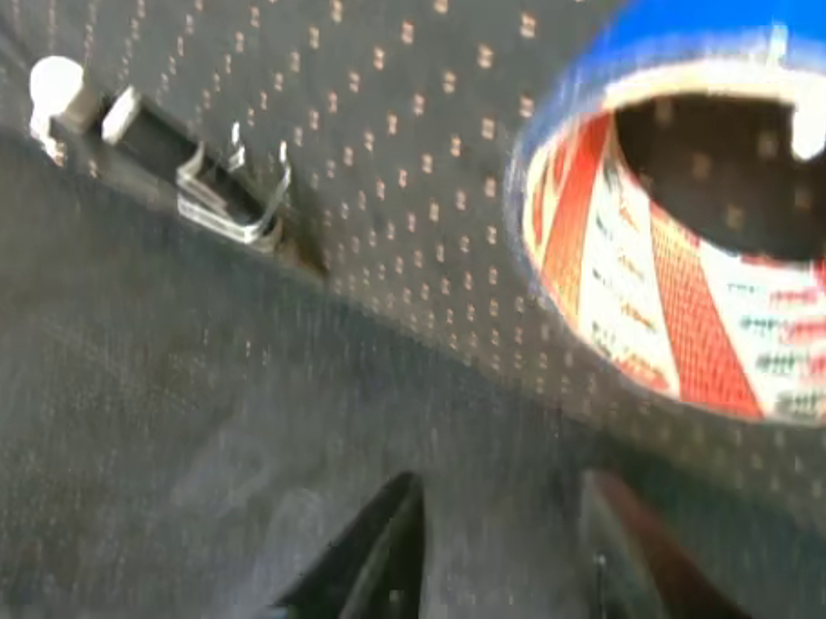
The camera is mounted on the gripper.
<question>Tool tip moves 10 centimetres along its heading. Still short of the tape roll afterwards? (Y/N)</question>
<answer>N</answer>
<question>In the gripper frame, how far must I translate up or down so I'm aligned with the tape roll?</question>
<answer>2.6 centimetres up</answer>
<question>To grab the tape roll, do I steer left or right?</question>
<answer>right</answer>
